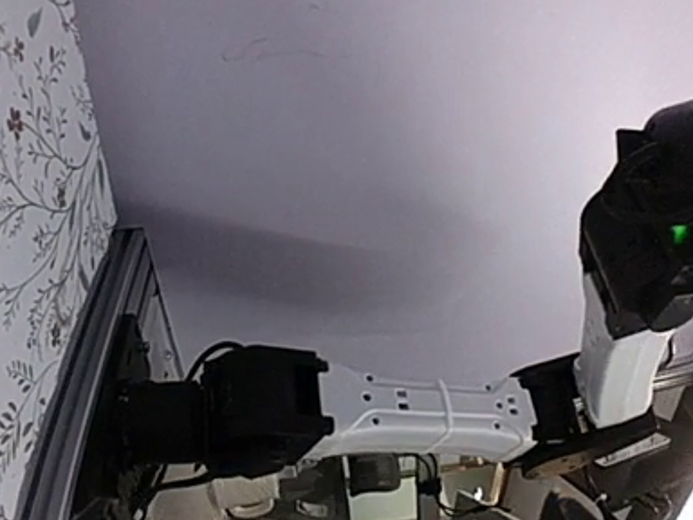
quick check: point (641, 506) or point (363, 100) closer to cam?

point (363, 100)

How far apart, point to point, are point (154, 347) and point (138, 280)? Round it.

3 inches

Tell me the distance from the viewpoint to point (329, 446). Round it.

16 inches

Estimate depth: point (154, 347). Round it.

23 inches

